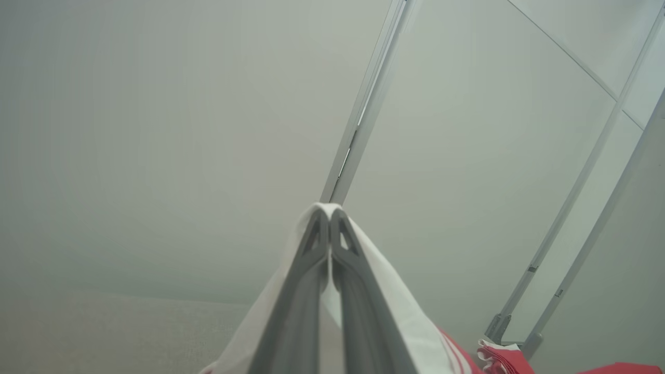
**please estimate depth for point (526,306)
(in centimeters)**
It's roughly 109.8 cm from the lens.

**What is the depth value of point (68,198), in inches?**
20.4 in or so.

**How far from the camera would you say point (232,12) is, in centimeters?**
It's 51.3 cm away.

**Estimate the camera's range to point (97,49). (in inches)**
18.1 in or so.

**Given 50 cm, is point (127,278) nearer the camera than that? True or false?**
false

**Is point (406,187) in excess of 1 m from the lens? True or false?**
false

